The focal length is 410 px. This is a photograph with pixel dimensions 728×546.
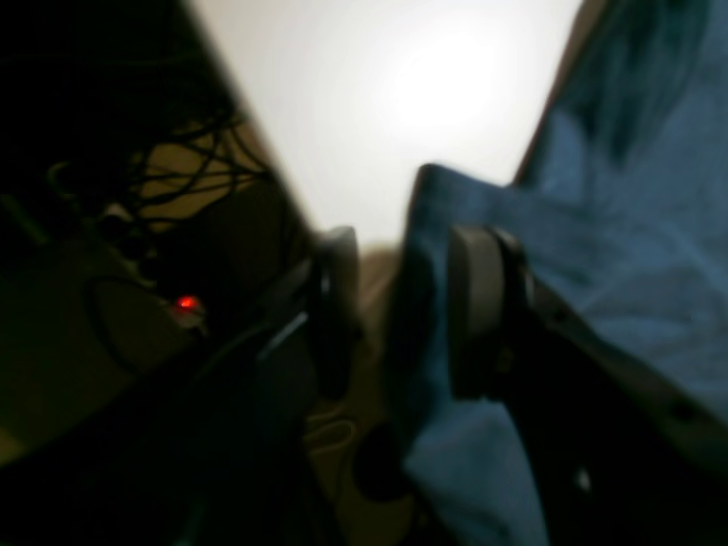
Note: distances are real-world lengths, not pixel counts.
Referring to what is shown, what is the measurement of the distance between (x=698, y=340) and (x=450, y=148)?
0.158 meters

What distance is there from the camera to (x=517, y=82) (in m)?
0.130

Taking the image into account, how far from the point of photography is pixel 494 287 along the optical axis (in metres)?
0.086

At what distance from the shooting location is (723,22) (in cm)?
15.4

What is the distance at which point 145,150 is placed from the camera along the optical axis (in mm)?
690

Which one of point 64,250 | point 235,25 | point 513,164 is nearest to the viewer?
point 235,25

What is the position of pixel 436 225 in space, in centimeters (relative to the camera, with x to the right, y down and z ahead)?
(2.2, -1.4, 12.4)

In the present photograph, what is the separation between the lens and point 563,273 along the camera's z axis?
143 mm

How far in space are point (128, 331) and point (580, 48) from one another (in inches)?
31.74

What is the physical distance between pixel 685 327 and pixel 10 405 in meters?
0.926

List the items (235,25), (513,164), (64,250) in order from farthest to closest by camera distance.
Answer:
(64,250) > (513,164) > (235,25)

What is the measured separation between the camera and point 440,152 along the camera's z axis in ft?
0.408

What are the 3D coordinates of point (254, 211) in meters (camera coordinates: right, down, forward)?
(-0.197, -0.112, 0.781)

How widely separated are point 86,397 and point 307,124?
835mm

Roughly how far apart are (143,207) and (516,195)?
72.6 centimetres

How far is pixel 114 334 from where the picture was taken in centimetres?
75.3

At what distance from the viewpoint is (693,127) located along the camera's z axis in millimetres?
152

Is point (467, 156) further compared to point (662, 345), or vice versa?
point (662, 345)

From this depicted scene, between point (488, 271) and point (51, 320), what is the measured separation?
32.71 inches

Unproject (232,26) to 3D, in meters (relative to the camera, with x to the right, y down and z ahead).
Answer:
(-0.031, -0.058, 0.101)

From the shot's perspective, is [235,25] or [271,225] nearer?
[235,25]

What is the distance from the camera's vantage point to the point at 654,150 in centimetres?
14.7
